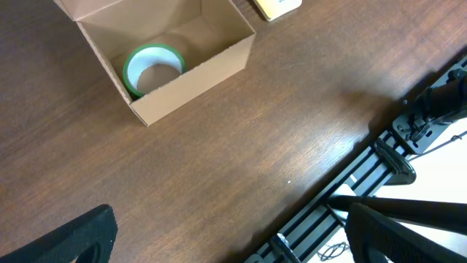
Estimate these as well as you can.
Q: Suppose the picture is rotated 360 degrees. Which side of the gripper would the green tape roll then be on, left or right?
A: Left
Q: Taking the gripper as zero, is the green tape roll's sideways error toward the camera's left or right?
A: Left
